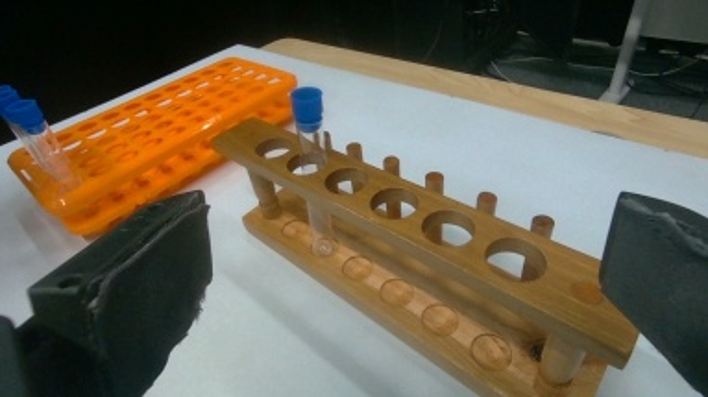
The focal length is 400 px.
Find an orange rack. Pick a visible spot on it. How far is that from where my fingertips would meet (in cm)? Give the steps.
Where the fingertips would meet: pixel (395, 207), depth ≈ 11.2 cm
Orange rack: pixel (139, 152), depth ≈ 32.9 cm
Forward = object depth − fingertip depth = 32.9 − 11.2 = 21.7 cm
Right of the fingertips ≈ -19.3 cm
Down from the fingertips ≈ -3.3 cm
Straight-line distance = √(forward² + right² + down²) = √(21.7² + (-19.3)² + (-3.3)²) = 29.2 cm
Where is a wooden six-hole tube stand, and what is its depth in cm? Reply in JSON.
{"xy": [572, 336], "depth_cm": 13.4}
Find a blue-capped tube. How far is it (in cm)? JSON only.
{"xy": [305, 96], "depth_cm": 19.9}
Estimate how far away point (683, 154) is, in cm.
32.3
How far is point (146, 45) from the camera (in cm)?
109.9
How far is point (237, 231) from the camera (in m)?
0.31
